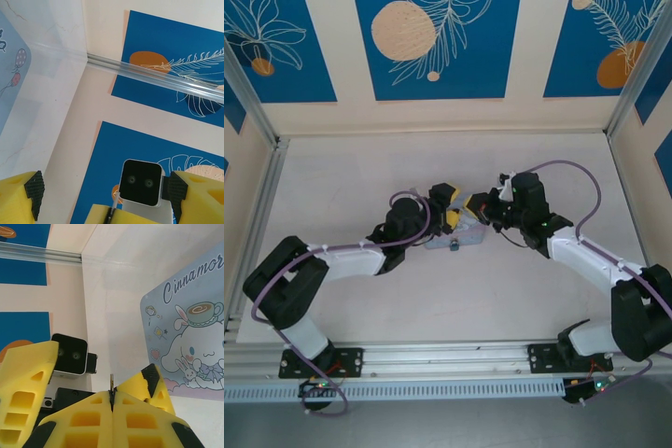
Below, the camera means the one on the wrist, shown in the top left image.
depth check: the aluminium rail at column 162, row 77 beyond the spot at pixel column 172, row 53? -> yes
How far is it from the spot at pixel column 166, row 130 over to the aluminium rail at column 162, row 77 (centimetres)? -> 21.6
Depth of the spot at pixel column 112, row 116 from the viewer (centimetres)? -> 70.4
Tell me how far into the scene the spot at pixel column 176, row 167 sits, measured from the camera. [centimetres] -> 66.2
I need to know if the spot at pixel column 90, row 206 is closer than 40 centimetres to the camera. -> no
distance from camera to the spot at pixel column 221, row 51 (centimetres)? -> 55.6
